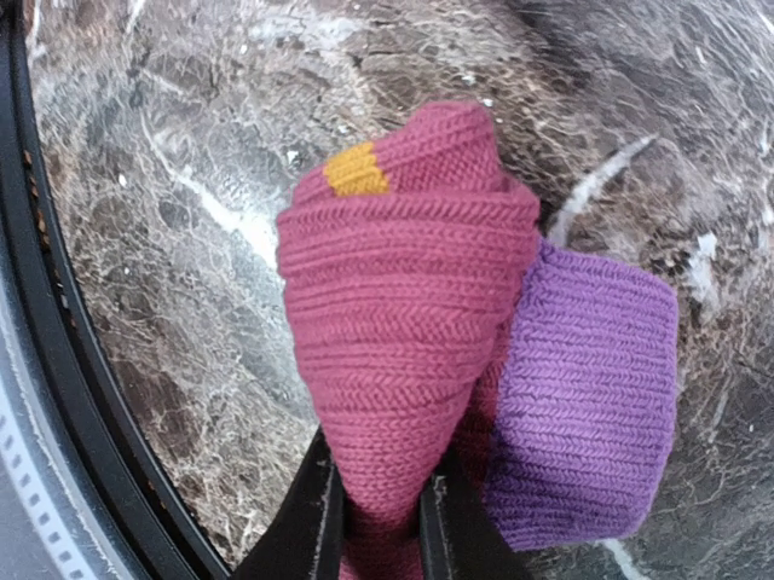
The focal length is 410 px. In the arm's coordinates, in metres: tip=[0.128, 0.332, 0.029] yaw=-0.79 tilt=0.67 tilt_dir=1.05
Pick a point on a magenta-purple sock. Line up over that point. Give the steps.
Magenta-purple sock: pixel (584, 423)
Going straight down, the gripper lands at: (380, 438)
Gap right in the picture ≈ 0.040 m
Gap up in the picture ≈ 0.004 m
Picture right, in the arm's axes = (cos(yaw), sin(yaw)) = (cos(-0.79), sin(-0.79)) = (0.704, -0.710)
Picture up, in the arm's axes = (-sin(yaw), cos(yaw)) = (0.710, 0.704)
Move = gap right · picture right + gap up · picture up = 0.040 · (0.704, -0.710) + 0.004 · (0.710, 0.704) = (0.031, -0.026) m
New position = tip + move = (0.128, 0.332) + (0.031, -0.026) = (0.159, 0.306) m
Length of the move = √(0.031² + (-0.026)²) = 0.040 m
Lined up already (within 0.02 m)? 0.040 ≥ 0.02, so no
